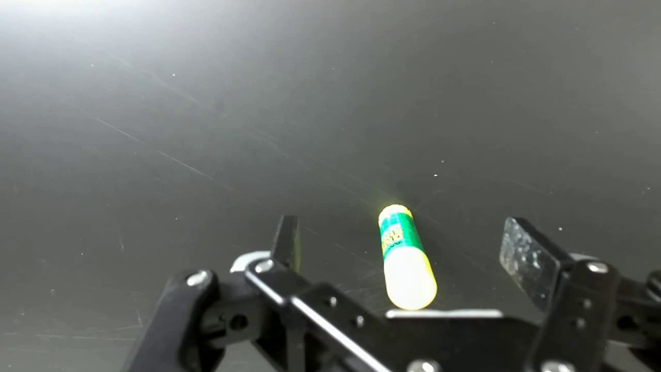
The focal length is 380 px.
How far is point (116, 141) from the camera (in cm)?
33.8
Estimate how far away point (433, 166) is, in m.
0.324
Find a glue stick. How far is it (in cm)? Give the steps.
Pixel: (407, 267)
Edge pixels: (383, 264), (423, 251)
Apparent span = sqrt((423 - 383)^2 + (264 - 251)^2) = 42 px
Actual span: about 2.8 cm
Depth = focal length * actual span / apparent span = 380 * 2.8 / 42 = 25.3 cm
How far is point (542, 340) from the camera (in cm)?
7.7
